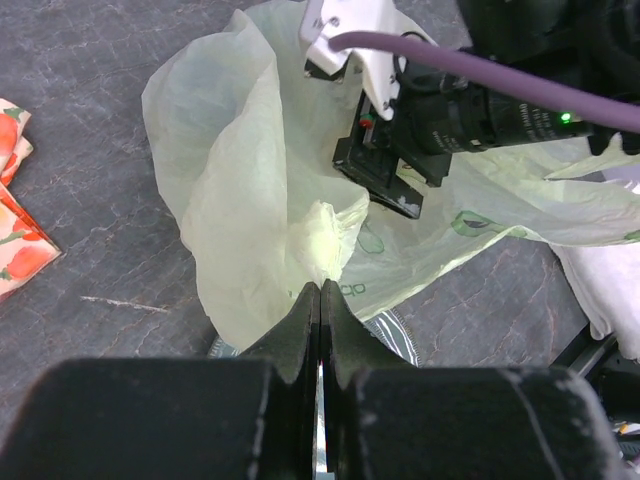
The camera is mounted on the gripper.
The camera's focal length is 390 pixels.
**Question:** Camera-to-point (617,232) range in cm?
**Answer:** Somewhere near 28.1 centimetres.

**Question:** Quick one: depth of point (124,64) in cm?
**Answer:** Roughly 36.0 centimetres.

**Question:** Not the pixel distance, the real one: how far is point (46,181) from point (124,64) in cm?
**Answer:** About 13.1 centimetres.

**Question:** Estimate how far from the lens point (153,322) is. In cm, please.
**Answer:** Roughly 32.5 centimetres from the viewpoint.

**Question:** Tell me the distance from the camera to point (537,234). In cm, please.
**Answer:** I'd estimate 30.3 centimetres.

**Question:** i need the depth for point (528,17)
In cm, please.
**Answer:** Around 17.8 centimetres.

**Question:** the depth at point (336,344) in cm?
**Answer:** It's roughly 8.8 centimetres from the lens.

